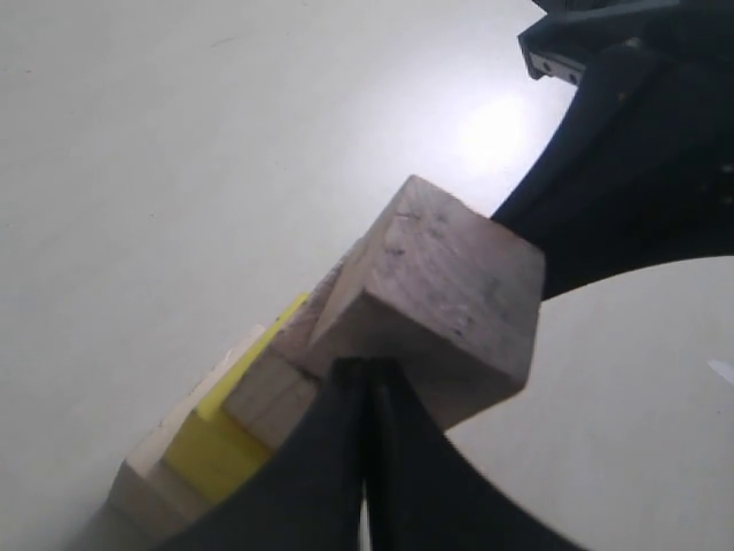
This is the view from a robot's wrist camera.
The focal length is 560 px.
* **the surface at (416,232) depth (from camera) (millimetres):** 120
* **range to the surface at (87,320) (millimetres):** 307
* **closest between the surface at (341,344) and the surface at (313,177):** surface at (341,344)
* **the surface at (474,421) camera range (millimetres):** 375
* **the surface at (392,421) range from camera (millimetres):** 89
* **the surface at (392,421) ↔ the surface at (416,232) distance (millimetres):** 44
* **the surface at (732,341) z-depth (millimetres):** 552
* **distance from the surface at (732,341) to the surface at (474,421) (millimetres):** 335
